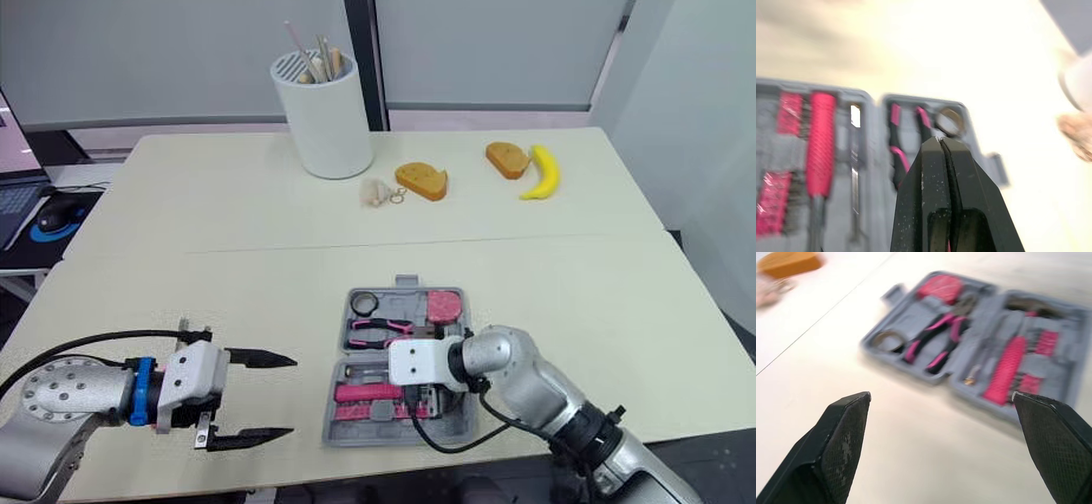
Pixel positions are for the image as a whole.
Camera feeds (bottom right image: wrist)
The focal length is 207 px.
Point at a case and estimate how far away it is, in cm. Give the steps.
Location: (976, 346)
Endpoints: (876, 324), (1080, 375)
Size in the image = sqrt((1080 - 876)^2 + (375 - 324)^2) = 210 px
Physical size: about 24.5 cm
Distance from the camera = focal length * physical size / size in the image = 207 * 24.5 / 210 = 24.1 cm
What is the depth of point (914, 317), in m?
0.301
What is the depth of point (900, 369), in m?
0.237
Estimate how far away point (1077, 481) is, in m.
0.060
